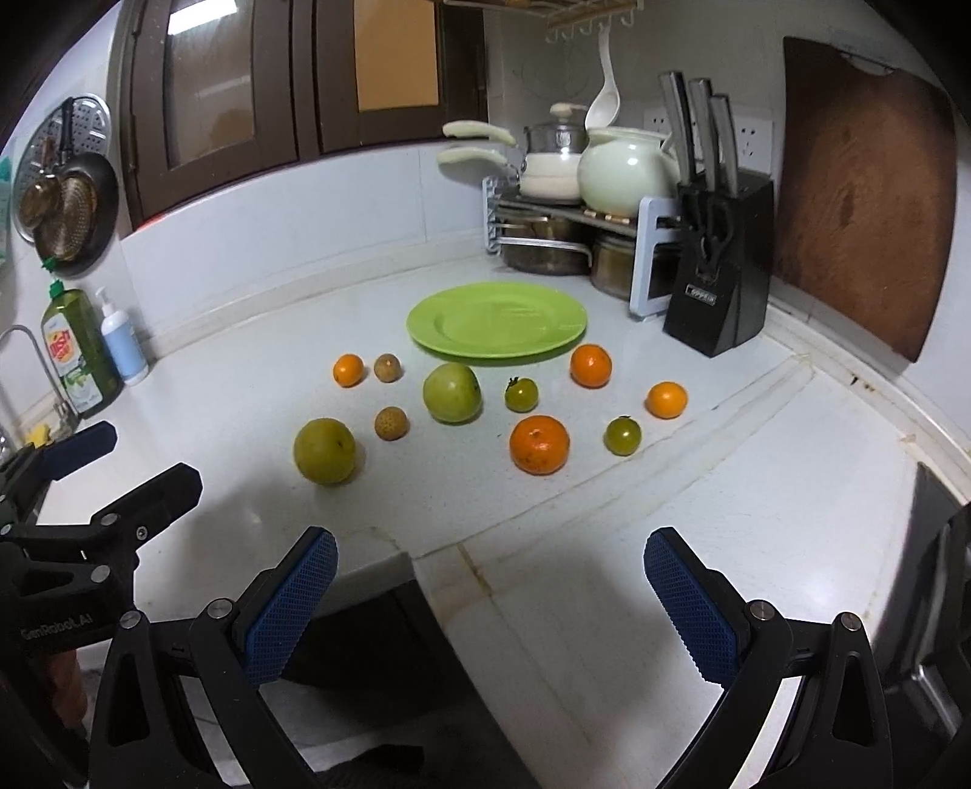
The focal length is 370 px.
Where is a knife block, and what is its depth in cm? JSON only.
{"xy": [716, 311], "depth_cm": 36.6}
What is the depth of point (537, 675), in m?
0.16
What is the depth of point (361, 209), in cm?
57.6
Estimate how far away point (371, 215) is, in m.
0.59
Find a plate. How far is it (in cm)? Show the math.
Pixel: (480, 318)
Edge pixels: (406, 320), (586, 320)
Size in pixels = 586 − 406 = 180 px
Physical size ≈ 21.8 cm
Distance = focal length × physical size / size in pixels = 370 × 21.8 / 180 = 44.8 cm
